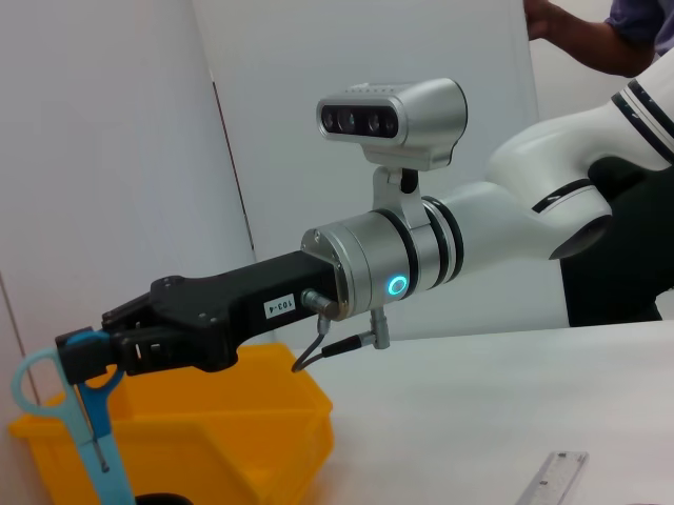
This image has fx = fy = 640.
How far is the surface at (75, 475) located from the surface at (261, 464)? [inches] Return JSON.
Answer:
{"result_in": 6.3}
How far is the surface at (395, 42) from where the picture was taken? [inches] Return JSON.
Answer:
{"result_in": 30.6}
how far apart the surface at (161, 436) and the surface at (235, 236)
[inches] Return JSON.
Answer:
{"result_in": 17.2}
